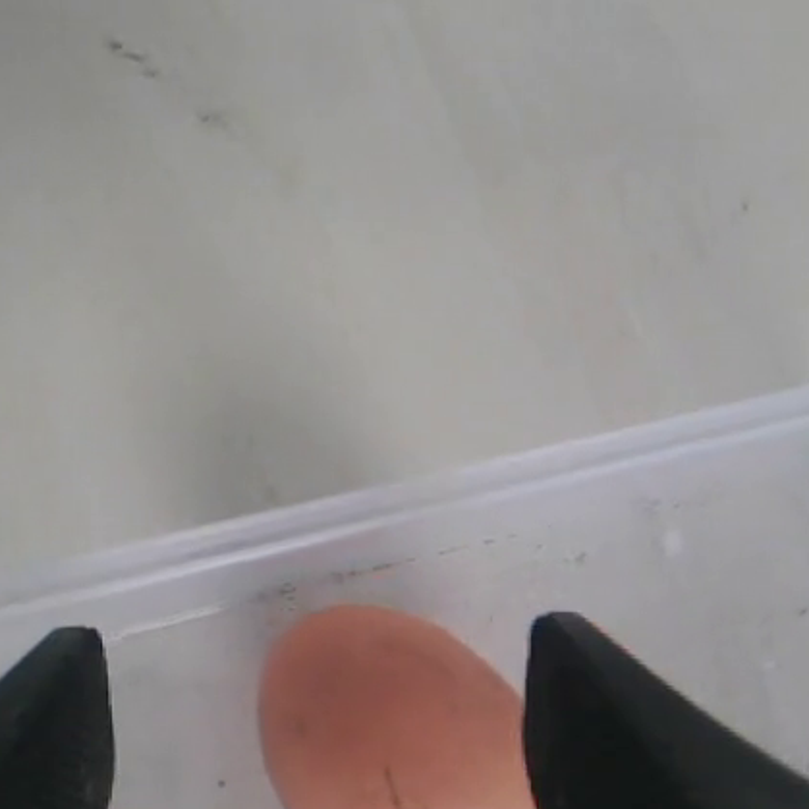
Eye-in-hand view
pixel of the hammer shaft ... no hammer shaft in this image
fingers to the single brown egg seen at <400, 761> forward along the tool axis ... 0.6 inches
